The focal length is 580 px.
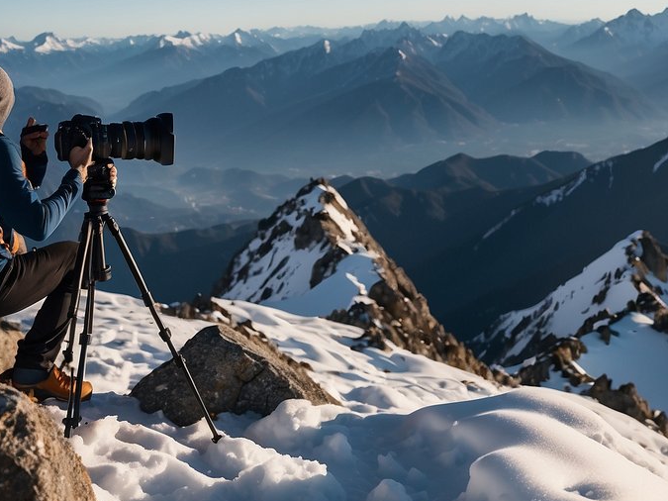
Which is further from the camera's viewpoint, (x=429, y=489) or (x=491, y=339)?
(x=491, y=339)

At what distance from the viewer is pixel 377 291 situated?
35.1 m

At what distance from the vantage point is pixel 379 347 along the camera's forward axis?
19755 mm

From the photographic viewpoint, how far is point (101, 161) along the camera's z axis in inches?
213

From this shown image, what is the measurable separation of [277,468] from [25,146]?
3913 millimetres

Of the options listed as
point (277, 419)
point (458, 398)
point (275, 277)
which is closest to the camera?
point (277, 419)

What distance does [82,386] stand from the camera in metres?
6.52

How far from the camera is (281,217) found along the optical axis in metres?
57.5

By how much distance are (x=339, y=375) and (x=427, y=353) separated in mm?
12297

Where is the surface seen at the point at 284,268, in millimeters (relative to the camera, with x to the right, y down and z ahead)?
(-4099, 1451, 48396)

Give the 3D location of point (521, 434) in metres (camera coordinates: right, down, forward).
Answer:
(1.92, 1.87, 6.13)

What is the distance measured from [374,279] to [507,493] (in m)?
34.1

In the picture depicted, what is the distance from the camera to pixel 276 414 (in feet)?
23.1

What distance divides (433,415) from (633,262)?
58039mm

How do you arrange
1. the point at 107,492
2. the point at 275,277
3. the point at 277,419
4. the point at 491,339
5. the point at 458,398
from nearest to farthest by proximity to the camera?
the point at 107,492 → the point at 277,419 → the point at 458,398 → the point at 275,277 → the point at 491,339

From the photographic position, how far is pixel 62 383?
642cm

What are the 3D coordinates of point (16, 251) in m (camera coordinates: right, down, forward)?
(-3.04, 0.01, 5.58)

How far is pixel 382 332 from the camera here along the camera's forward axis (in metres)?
25.9

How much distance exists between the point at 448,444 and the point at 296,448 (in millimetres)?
1653

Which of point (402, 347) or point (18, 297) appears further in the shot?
point (402, 347)

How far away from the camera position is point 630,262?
2276 inches

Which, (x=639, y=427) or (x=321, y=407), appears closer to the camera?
(x=321, y=407)

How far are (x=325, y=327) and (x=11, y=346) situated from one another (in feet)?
46.2
